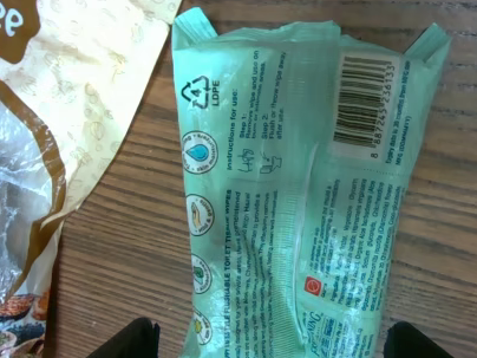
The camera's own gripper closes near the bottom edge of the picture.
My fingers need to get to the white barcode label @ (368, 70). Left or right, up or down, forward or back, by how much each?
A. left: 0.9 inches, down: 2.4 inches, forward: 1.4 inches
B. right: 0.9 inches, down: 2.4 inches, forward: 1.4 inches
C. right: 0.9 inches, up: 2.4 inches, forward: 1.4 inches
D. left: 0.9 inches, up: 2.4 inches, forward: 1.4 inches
C

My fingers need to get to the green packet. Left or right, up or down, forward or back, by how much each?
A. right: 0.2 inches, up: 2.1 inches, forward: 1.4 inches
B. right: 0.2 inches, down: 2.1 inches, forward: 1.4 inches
A

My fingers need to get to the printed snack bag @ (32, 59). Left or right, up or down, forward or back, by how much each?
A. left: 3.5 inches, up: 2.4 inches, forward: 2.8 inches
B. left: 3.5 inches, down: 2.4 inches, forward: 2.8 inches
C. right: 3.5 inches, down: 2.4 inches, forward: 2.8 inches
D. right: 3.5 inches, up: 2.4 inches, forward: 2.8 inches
A

